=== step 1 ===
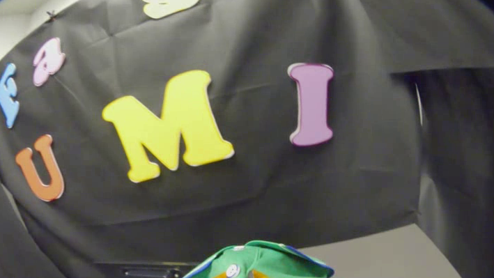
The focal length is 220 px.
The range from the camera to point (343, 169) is twenty-six inches.
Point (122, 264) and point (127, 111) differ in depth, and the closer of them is point (122, 264).
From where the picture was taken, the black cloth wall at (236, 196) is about twenty-seven inches away.
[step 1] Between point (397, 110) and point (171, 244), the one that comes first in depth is point (397, 110).
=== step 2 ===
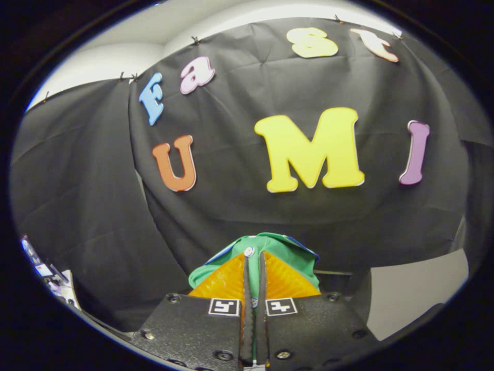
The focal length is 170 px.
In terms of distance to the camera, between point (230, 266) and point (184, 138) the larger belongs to point (184, 138).
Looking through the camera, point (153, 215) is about thirty-seven inches away.
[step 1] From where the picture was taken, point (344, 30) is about twenty-three inches away.
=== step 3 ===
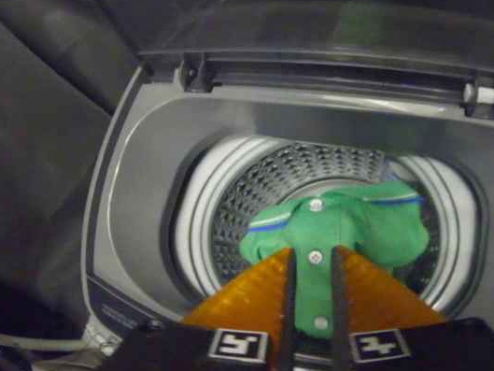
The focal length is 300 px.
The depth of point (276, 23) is six inches.
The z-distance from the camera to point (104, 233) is nine inches.
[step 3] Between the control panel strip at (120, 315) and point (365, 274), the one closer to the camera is point (365, 274).
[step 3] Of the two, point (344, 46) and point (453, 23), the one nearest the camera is point (453, 23).
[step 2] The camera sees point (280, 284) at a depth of four inches.
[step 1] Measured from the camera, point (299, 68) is twenty-four inches away.
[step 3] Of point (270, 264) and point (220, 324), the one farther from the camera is point (270, 264).
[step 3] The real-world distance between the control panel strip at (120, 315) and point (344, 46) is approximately ten inches.
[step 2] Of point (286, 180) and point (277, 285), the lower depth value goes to point (277, 285).
